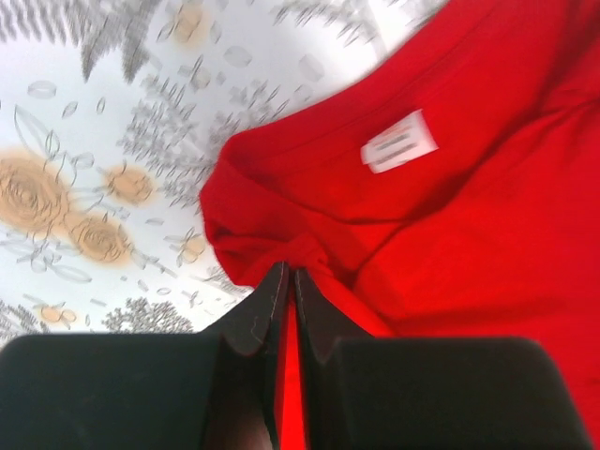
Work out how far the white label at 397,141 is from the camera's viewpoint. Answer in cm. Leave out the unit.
17.0
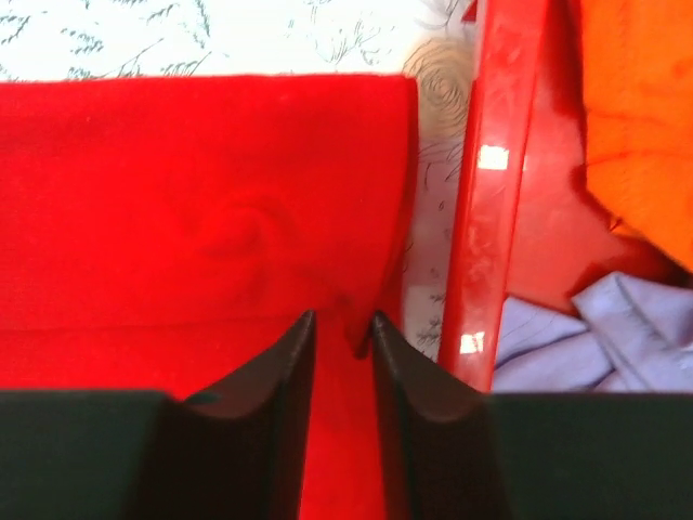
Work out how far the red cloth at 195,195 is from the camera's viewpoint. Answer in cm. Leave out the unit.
17.6
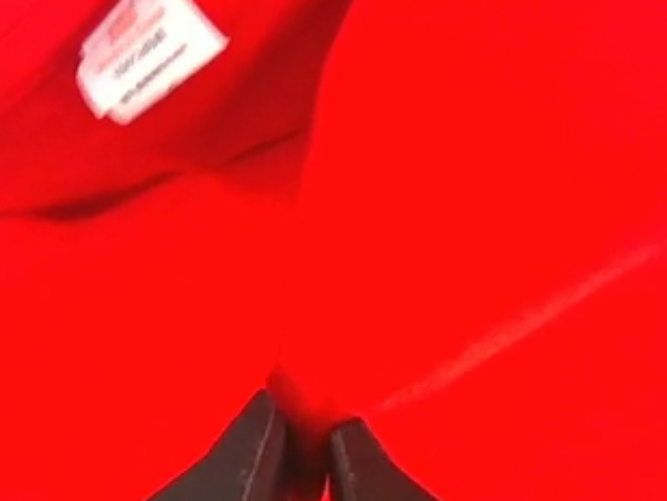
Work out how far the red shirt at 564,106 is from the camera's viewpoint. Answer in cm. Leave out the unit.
22.2
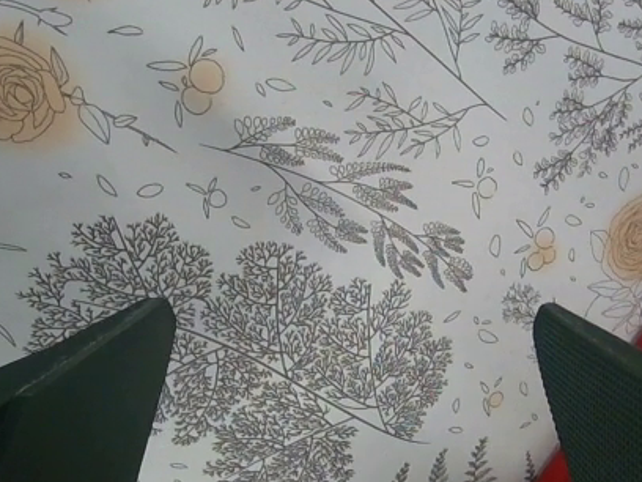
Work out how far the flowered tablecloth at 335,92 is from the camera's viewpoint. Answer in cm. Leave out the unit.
19.3
